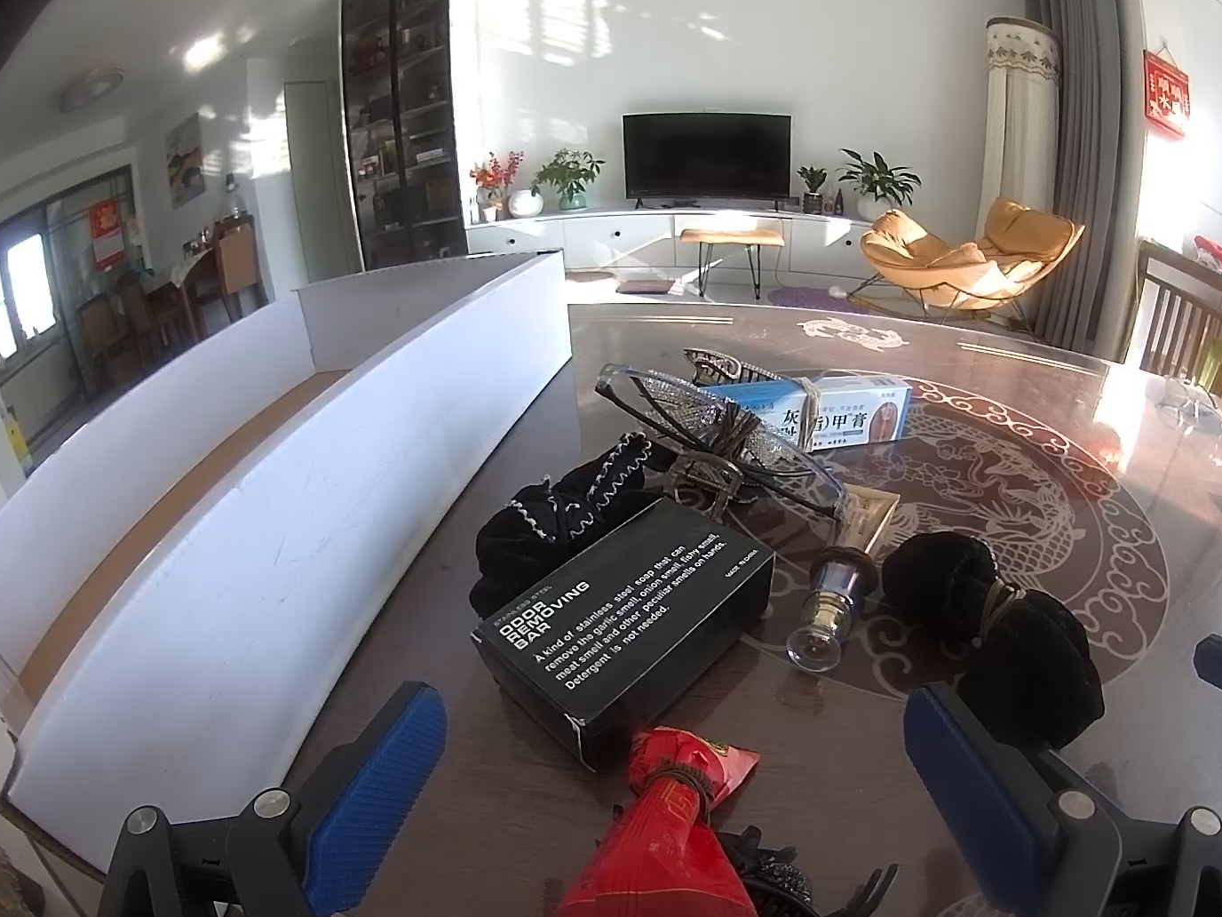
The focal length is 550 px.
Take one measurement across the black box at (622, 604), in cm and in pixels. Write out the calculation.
Actual size ~ 6.3 cm
Edge pixels: (575, 557), (696, 678)
Size in the image = sqrt((696 - 575)**2 + (678 - 557)**2) = 171 px
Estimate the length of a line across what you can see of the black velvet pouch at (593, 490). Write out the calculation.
Actual size ~ 9.4 cm
Edge pixels: (479, 571), (656, 447)
Size in the image = sqrt((656 - 479)**2 + (571 - 447)**2) = 216 px
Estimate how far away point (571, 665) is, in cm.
16.7
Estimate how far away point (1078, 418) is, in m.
0.392
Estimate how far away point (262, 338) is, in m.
0.400
